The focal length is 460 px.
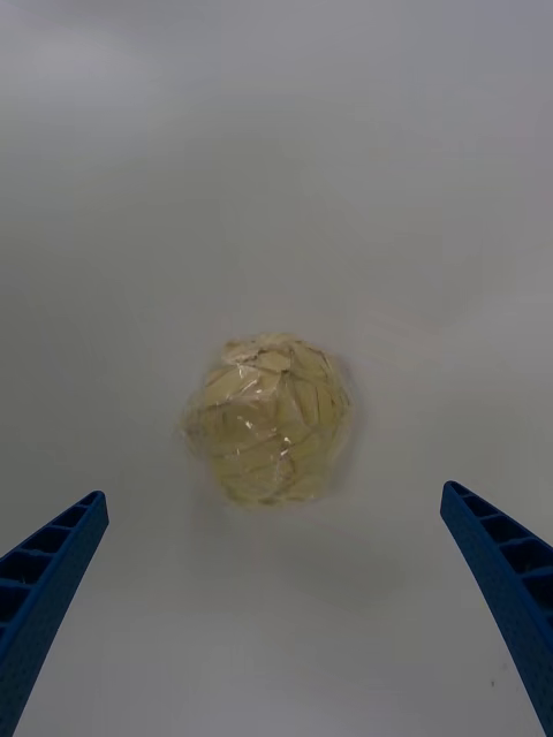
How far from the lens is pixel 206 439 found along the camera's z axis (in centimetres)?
15.9

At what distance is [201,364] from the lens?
21.3 centimetres

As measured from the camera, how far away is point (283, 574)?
0.20 metres

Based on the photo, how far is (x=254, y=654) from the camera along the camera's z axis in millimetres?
196

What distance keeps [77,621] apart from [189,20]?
0.30 metres

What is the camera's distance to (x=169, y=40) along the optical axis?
233 mm

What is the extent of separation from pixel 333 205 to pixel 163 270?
0.09 meters

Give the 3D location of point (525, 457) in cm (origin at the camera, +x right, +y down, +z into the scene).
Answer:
(11.2, 3.8, 19.8)

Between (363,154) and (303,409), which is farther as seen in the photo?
(363,154)

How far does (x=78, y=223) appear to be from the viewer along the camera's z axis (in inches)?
8.87

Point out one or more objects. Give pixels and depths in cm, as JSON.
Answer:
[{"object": "trash", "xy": [272, 437], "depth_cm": 14.9}]

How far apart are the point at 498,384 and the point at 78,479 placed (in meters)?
0.20

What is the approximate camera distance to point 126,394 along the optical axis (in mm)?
214

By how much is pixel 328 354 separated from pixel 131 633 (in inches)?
6.07

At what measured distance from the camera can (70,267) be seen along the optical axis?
0.731ft

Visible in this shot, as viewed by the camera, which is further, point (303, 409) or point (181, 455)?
point (181, 455)

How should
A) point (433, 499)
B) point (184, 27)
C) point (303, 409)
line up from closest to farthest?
1. point (303, 409)
2. point (433, 499)
3. point (184, 27)

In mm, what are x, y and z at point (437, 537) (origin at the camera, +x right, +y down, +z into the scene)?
(72, 72, 197)
